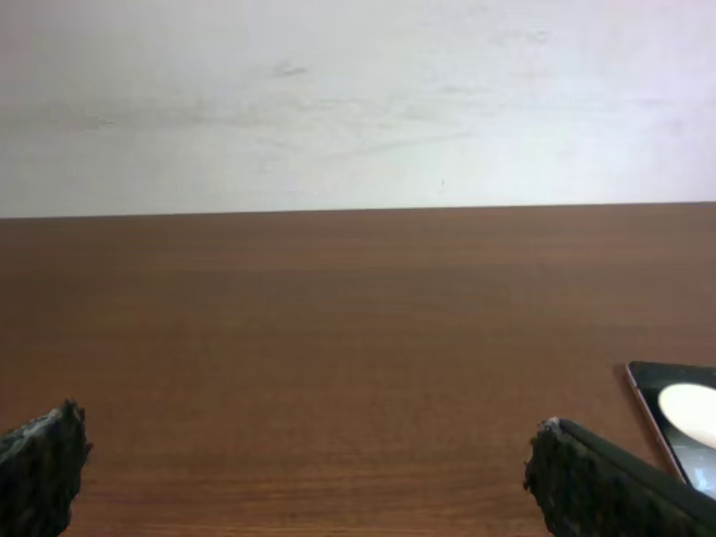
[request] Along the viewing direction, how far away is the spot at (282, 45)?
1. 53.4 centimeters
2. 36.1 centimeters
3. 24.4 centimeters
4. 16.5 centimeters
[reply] 1
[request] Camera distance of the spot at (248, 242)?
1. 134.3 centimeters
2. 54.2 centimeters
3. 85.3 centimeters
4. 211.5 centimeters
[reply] 2
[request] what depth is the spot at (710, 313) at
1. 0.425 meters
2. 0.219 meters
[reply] 1
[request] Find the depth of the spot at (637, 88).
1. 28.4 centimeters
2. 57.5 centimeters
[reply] 2
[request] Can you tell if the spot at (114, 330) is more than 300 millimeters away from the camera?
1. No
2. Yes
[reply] 2
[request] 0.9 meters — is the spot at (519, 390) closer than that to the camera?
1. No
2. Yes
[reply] 2
